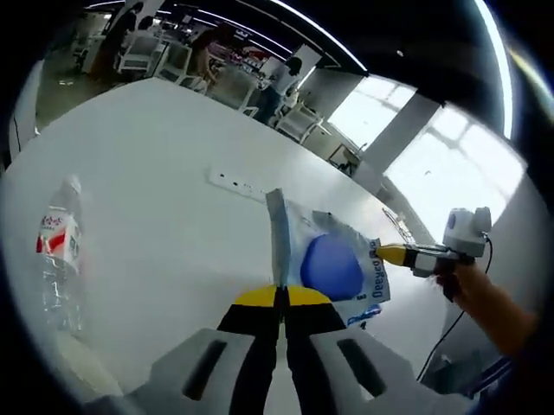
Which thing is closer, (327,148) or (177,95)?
(177,95)

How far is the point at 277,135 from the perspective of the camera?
0.839 metres

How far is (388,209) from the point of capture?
141.4cm

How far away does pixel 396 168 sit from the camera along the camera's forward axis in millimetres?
2346

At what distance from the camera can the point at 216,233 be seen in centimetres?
25.6

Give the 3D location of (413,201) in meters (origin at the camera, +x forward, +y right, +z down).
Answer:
(2.009, 1.783, -0.060)

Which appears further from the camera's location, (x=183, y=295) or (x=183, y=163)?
(x=183, y=163)

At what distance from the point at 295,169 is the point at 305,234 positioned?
0.503 meters

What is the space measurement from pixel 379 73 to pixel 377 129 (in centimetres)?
165.7

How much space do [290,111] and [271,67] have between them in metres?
3.553

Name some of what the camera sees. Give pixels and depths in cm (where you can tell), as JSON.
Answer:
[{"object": "blue-and-white bag", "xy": [334, 264], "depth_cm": 17.5}, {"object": "water bottle", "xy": [59, 255]}]

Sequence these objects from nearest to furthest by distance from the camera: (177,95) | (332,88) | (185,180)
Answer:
(185,180)
(177,95)
(332,88)

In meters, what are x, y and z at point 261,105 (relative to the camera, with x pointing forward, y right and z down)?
(2.486, -0.310, -1.525)

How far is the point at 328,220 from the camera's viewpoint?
0.195 m

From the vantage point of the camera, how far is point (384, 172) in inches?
96.14

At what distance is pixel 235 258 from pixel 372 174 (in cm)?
148.6

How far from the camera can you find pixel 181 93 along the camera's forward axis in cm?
55.6

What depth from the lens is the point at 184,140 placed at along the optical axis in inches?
14.27
